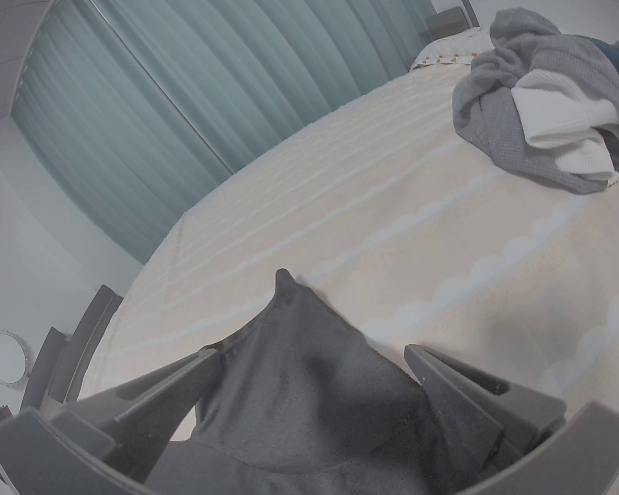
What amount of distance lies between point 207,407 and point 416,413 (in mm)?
156

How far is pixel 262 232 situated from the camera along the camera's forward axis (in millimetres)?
315

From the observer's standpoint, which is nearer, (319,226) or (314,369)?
(314,369)

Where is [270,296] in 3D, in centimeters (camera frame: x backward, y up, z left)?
(-20.1, -5.0, 3.9)

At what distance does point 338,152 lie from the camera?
1.265 ft

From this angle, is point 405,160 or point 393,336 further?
point 405,160

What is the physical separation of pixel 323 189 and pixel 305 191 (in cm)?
4.3

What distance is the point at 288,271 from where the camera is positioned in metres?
0.205

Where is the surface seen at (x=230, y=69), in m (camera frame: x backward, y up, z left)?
(-0.858, 0.997, 0.437)

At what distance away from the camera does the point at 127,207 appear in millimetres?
1402

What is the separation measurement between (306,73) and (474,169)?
117.4 centimetres

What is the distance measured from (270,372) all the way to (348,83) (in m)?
1.339

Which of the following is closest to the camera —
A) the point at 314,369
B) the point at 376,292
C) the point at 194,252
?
the point at 314,369

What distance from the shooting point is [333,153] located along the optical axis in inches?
15.54

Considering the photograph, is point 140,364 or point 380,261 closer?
point 380,261

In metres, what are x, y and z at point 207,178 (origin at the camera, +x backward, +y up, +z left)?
(-1.287, 0.485, 0.715)

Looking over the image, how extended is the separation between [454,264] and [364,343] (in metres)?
0.081

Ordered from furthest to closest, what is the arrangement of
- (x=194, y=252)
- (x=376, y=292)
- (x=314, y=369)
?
(x=194, y=252) > (x=376, y=292) > (x=314, y=369)

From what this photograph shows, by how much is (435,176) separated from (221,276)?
0.310 meters

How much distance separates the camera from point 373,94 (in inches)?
26.49

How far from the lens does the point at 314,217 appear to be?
0.854 ft

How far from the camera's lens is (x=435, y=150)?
0.706ft

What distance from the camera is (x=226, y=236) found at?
1.305ft
